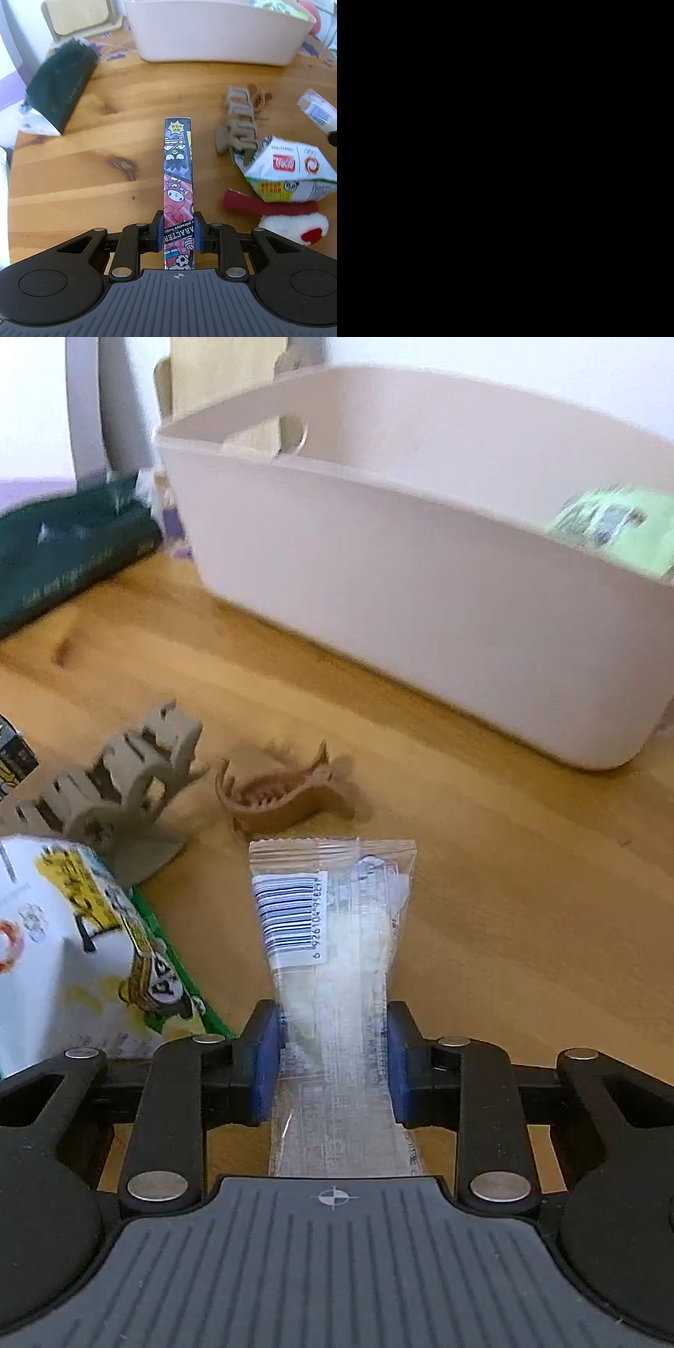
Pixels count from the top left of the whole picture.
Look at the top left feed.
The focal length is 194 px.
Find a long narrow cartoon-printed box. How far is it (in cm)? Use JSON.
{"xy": [178, 166], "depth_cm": 15.1}
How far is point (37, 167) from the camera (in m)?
0.209
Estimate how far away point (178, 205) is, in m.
0.140
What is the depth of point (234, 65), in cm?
27.2
